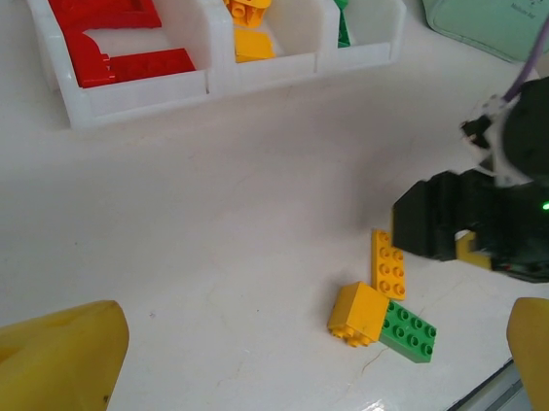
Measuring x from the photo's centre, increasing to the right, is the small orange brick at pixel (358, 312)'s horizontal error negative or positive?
Positive
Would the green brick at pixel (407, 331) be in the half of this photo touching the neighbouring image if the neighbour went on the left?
No
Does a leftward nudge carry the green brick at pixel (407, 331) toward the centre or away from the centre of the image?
Toward the centre
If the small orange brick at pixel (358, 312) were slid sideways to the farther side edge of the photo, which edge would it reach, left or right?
Left
